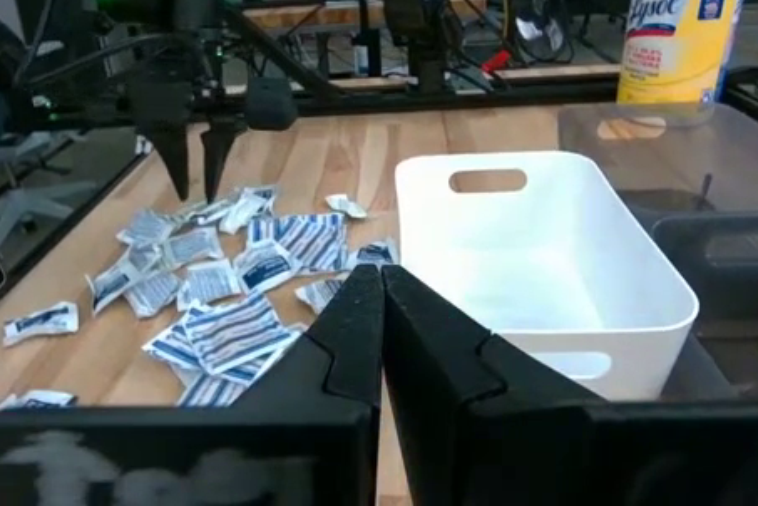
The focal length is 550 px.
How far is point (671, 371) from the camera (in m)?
0.264
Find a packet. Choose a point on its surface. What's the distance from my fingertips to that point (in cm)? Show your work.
Where the fingertips would meet: pixel (392, 294), depth ≈ 10.9 cm
Packet: pixel (46, 322), depth ≈ 39.2 cm
Ahead = object depth − fingertip depth = 39.2 − 10.9 = 28.3 cm
Right of the fingertips ≈ -22.4 cm
Down from the fingertips ≈ 6.9 cm
Straight-line distance = √(ahead² + right² + down²) = √(28.3² + (-22.4)² + 6.9²) = 36.7 cm
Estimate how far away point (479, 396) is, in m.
0.061
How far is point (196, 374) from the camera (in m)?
0.331
